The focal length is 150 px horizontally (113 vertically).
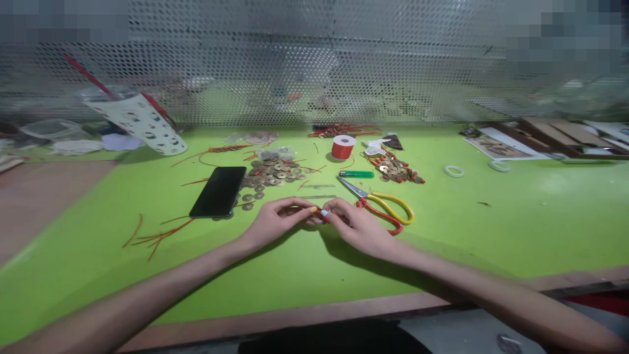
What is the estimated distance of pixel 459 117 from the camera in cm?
65.5

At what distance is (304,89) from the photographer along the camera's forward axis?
681 mm

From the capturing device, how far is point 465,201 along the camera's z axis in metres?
0.355

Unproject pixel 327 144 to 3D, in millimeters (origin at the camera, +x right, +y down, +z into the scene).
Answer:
(34, -133, 488)

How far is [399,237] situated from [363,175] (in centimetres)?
19.1

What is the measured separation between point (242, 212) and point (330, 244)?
0.607ft

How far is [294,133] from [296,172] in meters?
0.224

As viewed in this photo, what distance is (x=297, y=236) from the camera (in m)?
0.282

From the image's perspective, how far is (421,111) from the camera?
66.6 centimetres

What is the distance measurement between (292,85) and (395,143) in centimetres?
54.4

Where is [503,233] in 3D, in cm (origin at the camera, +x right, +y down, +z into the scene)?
(36.9, 15.1, 30.6)

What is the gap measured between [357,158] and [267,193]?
27.7cm

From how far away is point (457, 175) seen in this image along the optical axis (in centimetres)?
41.3

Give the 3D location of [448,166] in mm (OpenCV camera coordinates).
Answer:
(367, -38, 432)

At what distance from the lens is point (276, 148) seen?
0.453 meters

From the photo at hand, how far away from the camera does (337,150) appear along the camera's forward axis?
0.430m

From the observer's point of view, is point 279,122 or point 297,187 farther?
point 279,122

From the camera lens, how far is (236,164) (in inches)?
15.81

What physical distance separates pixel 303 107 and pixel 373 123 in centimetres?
35.7
